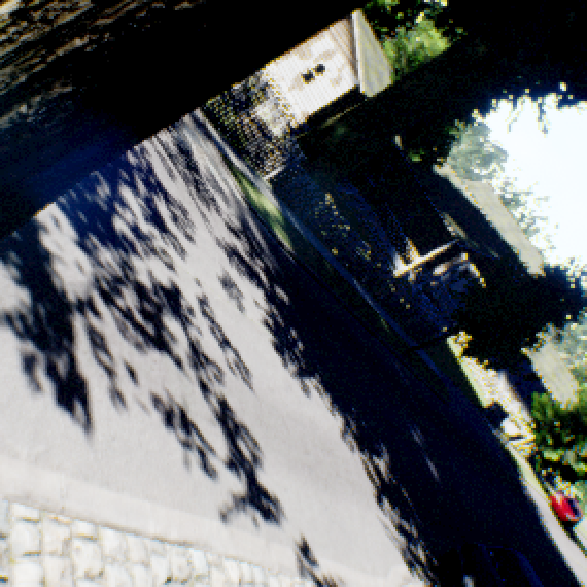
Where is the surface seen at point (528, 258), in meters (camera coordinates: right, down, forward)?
(20.90, -3.76, 63.53)

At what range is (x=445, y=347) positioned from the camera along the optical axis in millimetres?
48924

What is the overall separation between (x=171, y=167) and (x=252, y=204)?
474cm

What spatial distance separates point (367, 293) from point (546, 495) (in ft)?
110

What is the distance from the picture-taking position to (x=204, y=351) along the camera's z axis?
34.1 feet

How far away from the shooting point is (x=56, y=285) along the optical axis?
7.42m

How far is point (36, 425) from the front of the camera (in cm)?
604

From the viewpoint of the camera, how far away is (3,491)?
5.33 m

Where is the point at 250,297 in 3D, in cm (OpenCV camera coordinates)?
(-97, 0, 1391)

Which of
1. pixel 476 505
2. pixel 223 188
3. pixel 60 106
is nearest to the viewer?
pixel 60 106

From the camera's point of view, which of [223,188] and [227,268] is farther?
[223,188]

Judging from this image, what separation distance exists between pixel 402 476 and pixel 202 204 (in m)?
8.65

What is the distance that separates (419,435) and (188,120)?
1257cm

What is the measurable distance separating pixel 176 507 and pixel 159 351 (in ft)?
7.16

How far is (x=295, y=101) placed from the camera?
35271mm

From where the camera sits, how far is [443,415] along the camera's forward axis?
30140 mm

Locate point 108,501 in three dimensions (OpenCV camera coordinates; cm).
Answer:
(-182, 195, 653)

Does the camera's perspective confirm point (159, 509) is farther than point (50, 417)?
Yes

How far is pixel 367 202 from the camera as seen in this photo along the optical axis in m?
42.1

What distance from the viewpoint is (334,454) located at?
13694 mm

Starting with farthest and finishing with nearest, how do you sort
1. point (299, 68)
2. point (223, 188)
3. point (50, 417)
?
point (299, 68)
point (223, 188)
point (50, 417)

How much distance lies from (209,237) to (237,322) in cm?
203
